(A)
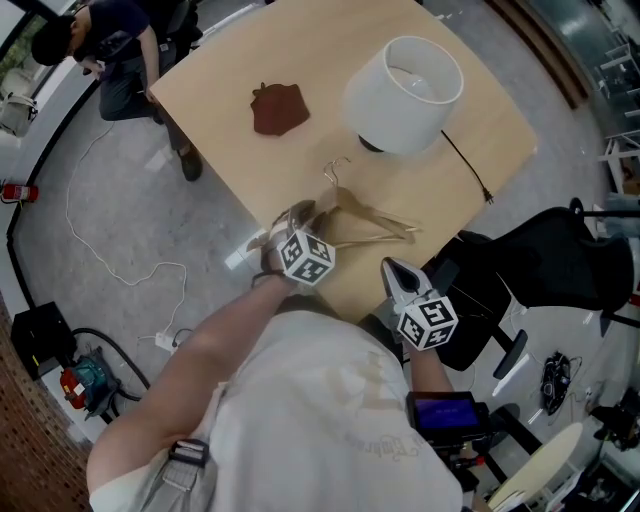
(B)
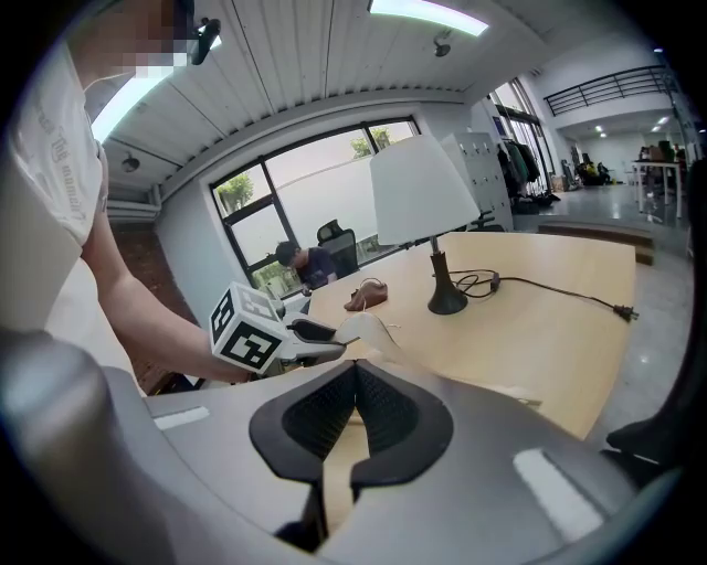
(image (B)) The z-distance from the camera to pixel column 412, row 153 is 0.7 ft.
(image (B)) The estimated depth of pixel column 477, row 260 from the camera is 1.7 ft.
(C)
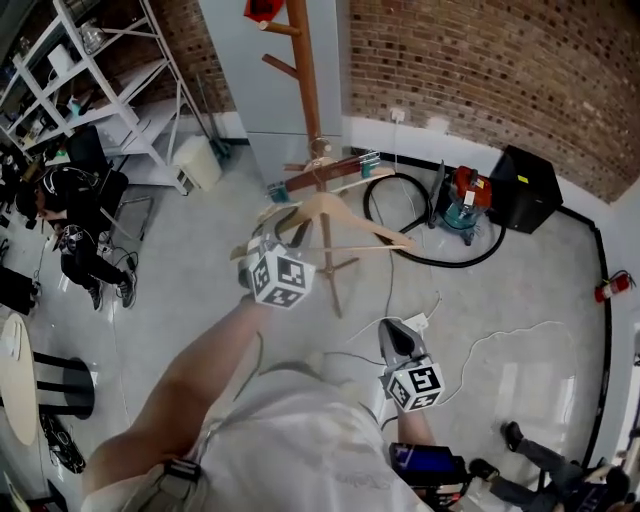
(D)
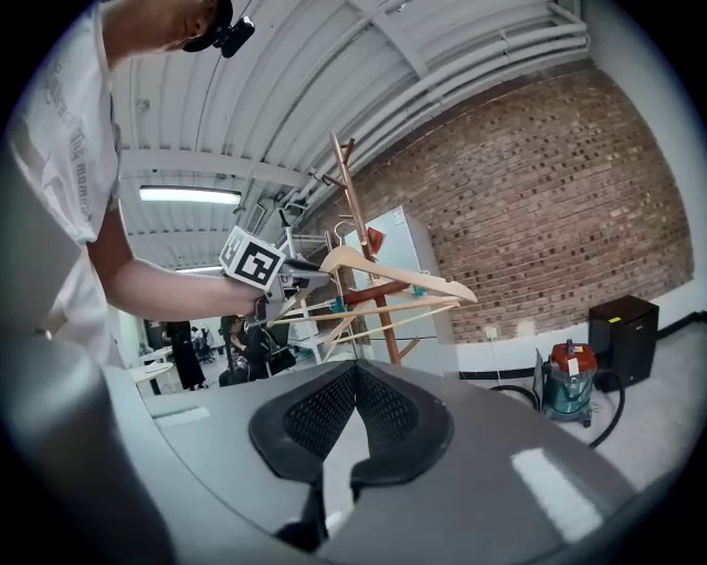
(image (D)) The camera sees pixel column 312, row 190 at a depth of 7.2 ft.
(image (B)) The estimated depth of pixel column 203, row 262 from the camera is 6.4 ft.
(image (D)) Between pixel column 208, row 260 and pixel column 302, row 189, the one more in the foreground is pixel column 302, row 189.
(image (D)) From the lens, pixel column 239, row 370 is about 4.5 ft away.
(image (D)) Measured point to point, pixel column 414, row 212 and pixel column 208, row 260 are 16.7 ft apart.
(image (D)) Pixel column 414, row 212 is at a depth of 4.9 ft.
